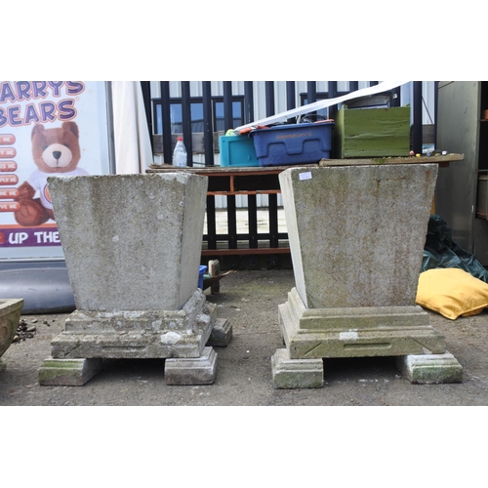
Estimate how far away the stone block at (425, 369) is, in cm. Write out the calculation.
Endpoints: (399, 369), (461, 365)
True span ≈ 33.0 cm
Apparent span = √((461 − 399)² + (369 − 365)²) = 62 px
Focal length ≈ 470 px
Depth = focal length × true span ÷ apparent span = 470 × 33.0 ÷ 62 = 250.2 cm
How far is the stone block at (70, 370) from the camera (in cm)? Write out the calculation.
Endpoints: (38, 369), (100, 370)
True span ≈ 34.2 cm
Apparent span = √((100 − 38)² + (370 − 369)²) = 62 px
Depth = focal length × true span ÷ apparent span = 470 × 34.2 ÷ 62 = 259.3 cm
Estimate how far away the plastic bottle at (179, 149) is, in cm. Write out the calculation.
Endpoints: (180, 136), (179, 167)
True span ≈ 35.5 cm
Apparent span = √((180 − 179)² + (167 − 136)²) = 31 px
Depth = focal length × true span ÷ apparent span = 470 × 35.5 ÷ 31 = 538.2 cm
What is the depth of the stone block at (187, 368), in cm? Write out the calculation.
Endpoints: (164, 366), (216, 366)
True span ≈ 28.5 cm
Apparent span = 216 − 164 = 52 px
Depth = focal length × true span ÷ apparent span = 470 × 28.5 ÷ 52 = 257.6 cm
